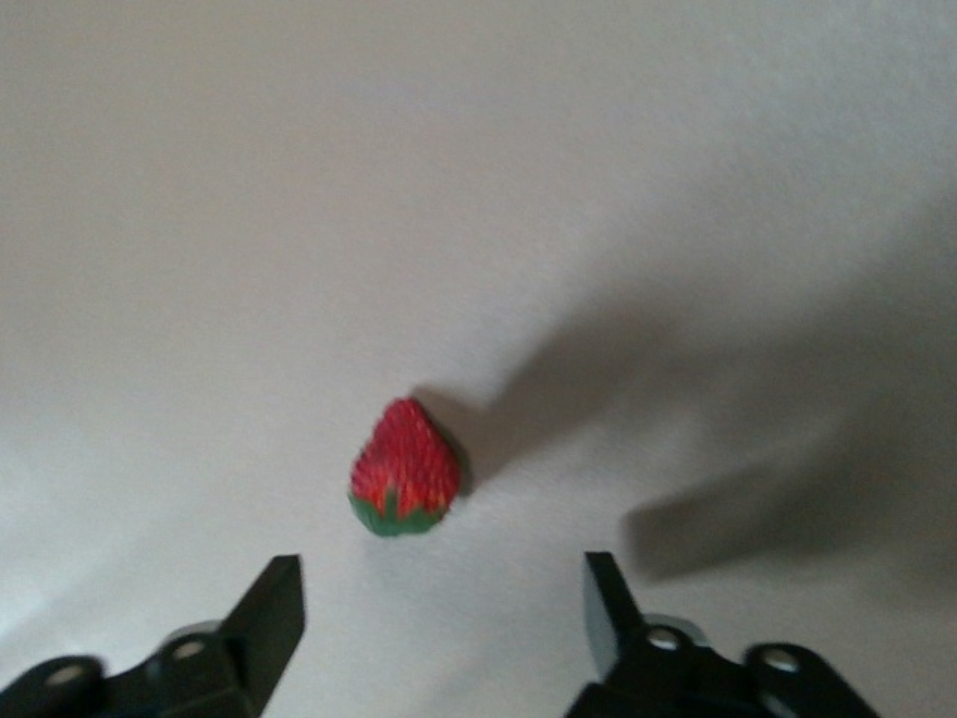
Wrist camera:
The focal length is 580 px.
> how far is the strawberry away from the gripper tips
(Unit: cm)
3.0 centimeters
